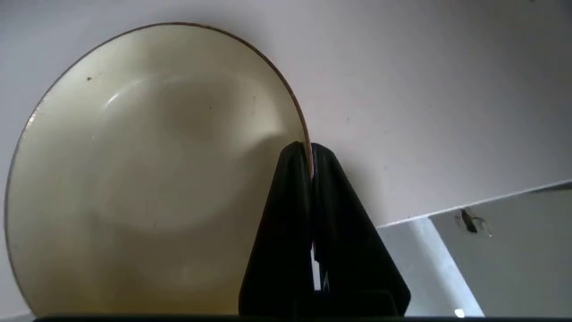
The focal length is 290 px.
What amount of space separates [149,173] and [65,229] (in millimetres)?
50

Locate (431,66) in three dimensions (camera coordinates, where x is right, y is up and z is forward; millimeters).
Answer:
(75, 48, 150)

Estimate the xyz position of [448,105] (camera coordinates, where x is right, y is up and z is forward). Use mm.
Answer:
(81, 27, 145)

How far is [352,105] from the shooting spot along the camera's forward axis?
0.153 metres

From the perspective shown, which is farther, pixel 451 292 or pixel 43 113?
pixel 451 292

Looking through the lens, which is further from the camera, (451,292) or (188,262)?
(451,292)

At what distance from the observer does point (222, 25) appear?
6.81 inches

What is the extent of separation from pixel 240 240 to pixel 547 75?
0.555ft

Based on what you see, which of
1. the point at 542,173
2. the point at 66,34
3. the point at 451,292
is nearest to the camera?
the point at 542,173

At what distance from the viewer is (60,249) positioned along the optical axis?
147mm

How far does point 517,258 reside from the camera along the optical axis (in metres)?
0.259

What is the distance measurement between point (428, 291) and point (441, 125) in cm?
43.0

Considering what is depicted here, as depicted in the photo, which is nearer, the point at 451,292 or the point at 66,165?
the point at 66,165

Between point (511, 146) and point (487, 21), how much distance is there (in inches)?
2.54

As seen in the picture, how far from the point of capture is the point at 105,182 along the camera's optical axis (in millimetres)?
164

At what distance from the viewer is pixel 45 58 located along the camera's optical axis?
0.624 ft

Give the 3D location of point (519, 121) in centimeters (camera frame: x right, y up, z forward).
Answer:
(11.2, 1.9, 14.0)

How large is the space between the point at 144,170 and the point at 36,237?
58 millimetres

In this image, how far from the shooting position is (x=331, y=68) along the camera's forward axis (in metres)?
0.158

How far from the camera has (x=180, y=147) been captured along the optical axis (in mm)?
163

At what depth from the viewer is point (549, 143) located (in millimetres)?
136

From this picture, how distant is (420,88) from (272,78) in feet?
0.247

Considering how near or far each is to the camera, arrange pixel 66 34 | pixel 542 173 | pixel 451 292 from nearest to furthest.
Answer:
pixel 542 173, pixel 66 34, pixel 451 292
